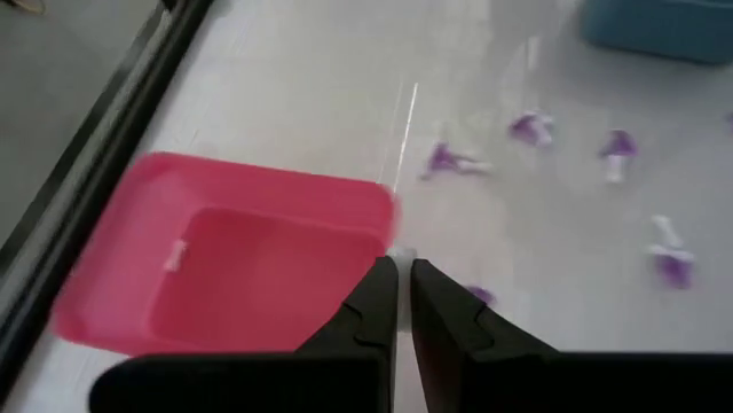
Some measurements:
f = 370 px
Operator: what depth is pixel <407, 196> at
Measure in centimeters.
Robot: around 29.7 cm
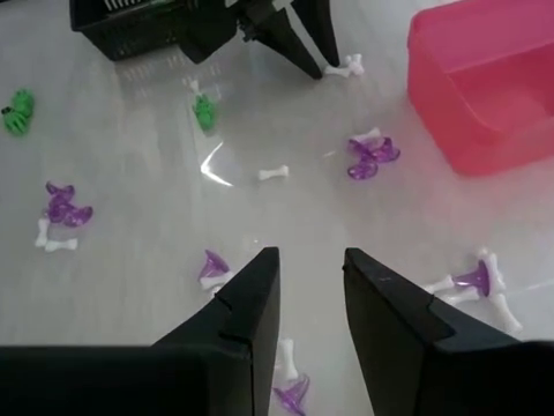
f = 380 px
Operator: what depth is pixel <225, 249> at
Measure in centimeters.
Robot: around 28.3 cm
